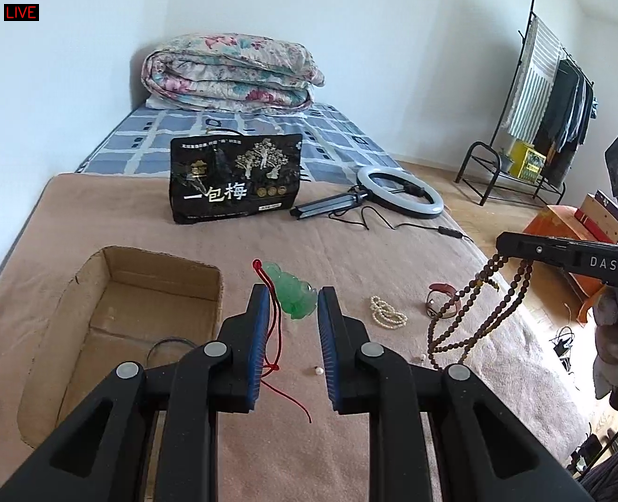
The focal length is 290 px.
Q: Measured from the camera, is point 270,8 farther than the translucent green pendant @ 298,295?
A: Yes.
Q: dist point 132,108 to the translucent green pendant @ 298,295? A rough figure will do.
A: 1.19 m.
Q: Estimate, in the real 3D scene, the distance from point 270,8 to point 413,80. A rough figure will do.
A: 1.02 m.
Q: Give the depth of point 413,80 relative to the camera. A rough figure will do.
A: 1.57 m.
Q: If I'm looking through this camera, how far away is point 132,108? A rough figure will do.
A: 0.89 m.
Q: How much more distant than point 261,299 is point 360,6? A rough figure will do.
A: 1.07 m.
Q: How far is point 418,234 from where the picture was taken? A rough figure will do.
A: 0.61 m.
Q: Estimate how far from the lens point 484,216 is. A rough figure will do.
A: 1.65 m.
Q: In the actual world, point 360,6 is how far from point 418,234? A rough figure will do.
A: 1.45 m.
